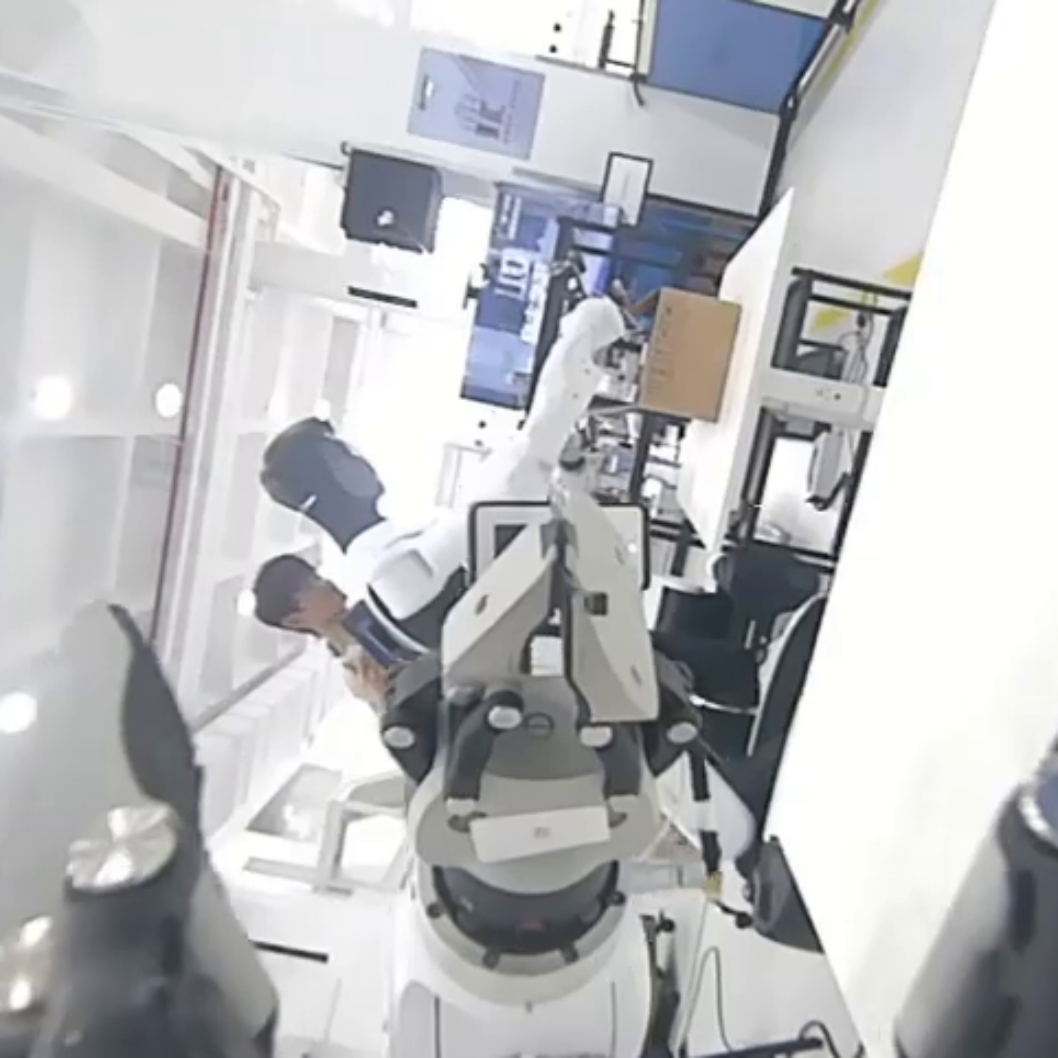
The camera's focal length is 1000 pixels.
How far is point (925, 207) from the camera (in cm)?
288.5
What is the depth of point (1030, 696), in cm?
37.4
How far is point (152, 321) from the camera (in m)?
4.852
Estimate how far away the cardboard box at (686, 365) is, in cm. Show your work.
Real size ≈ 22.5 cm
Edges: (676, 414), (702, 296)
Apparent size = √((702 - 676)² + (414 - 296)²) = 121 px
Depth = focal length × real size / apparent size = 1000 × 22.5 / 121 = 186.0 cm
